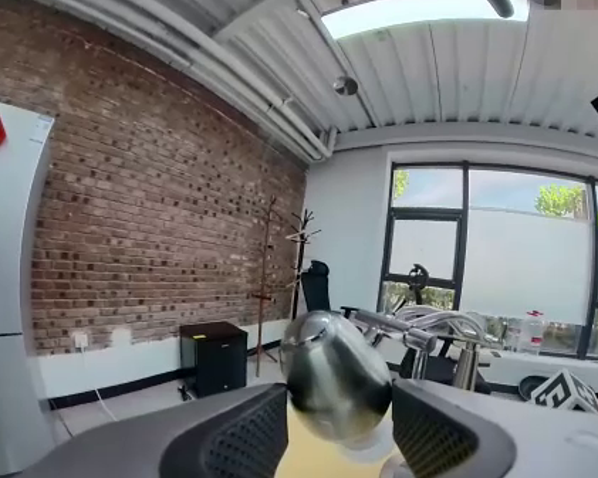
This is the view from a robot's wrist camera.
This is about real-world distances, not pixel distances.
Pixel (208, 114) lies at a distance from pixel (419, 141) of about 7 feet.
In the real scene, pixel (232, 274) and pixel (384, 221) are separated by 6 feet, point to point.
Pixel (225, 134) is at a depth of 7 feet.
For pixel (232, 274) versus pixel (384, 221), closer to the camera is pixel (232, 274).
